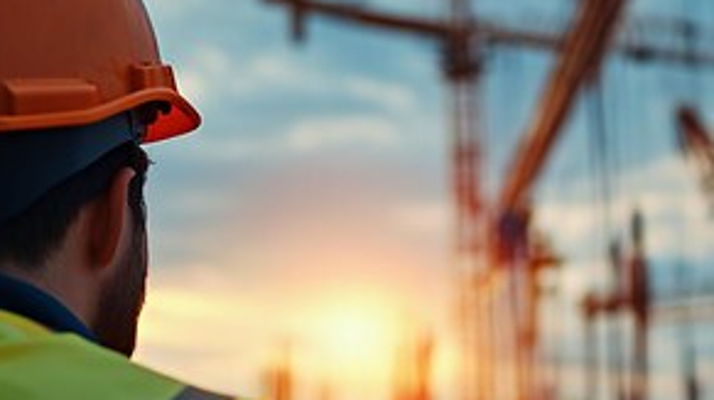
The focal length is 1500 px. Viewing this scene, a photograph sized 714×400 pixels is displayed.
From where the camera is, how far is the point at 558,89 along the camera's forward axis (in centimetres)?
3191

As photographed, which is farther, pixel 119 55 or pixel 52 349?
pixel 119 55

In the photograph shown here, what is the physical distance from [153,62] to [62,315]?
1.20ft

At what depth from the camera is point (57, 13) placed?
5.09ft

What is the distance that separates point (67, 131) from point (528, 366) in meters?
39.9

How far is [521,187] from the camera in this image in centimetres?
4009

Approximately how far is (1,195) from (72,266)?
10 cm

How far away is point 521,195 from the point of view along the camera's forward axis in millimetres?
40712

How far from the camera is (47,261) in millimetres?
1448

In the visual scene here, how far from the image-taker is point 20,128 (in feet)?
4.76

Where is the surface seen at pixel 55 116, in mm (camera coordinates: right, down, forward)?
(-293, -81, 1459)

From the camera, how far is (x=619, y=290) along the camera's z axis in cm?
2879

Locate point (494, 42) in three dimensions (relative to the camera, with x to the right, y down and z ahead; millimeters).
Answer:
(5090, -5809, 56016)

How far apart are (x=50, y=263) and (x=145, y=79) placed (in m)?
0.26

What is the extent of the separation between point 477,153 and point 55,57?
177ft

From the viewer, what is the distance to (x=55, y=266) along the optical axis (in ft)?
4.77

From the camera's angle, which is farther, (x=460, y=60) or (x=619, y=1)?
(x=460, y=60)

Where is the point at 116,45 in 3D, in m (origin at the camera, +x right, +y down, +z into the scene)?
(-0.26, -0.16, 1.60)

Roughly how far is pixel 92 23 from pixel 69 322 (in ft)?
1.12

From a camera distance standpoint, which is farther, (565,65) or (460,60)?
(460,60)

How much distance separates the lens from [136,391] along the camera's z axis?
1256 mm

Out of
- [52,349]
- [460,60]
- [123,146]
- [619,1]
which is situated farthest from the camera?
[460,60]

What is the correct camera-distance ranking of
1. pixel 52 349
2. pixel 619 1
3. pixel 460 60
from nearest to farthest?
pixel 52 349, pixel 619 1, pixel 460 60
